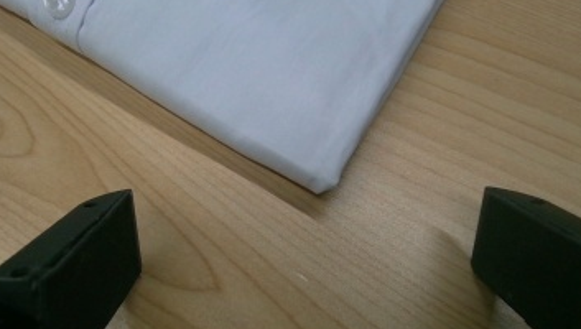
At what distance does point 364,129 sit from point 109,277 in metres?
0.077

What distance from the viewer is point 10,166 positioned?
0.358ft

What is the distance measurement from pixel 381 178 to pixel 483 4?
9.7cm

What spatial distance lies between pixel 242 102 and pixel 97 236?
56mm

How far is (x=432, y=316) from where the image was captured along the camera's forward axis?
0.305ft

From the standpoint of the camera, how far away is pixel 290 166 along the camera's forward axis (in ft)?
0.330

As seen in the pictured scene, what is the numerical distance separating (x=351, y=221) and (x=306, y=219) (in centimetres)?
1.3

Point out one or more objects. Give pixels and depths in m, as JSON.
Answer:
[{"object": "shirt", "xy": [250, 69], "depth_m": 0.109}]

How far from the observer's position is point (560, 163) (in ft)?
0.383

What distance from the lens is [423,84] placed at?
0.429 ft

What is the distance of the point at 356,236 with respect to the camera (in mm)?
103

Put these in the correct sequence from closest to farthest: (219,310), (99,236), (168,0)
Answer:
(99,236) < (219,310) < (168,0)

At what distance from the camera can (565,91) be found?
13.2 centimetres

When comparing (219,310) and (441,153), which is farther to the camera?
(441,153)

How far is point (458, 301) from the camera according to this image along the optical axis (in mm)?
95

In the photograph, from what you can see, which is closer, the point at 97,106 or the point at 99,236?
the point at 99,236

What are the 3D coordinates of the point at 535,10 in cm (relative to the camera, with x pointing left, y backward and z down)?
(-9.9, -15.2, -6.2)

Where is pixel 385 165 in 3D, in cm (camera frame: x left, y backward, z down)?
(-3.0, -11.4, 0.0)
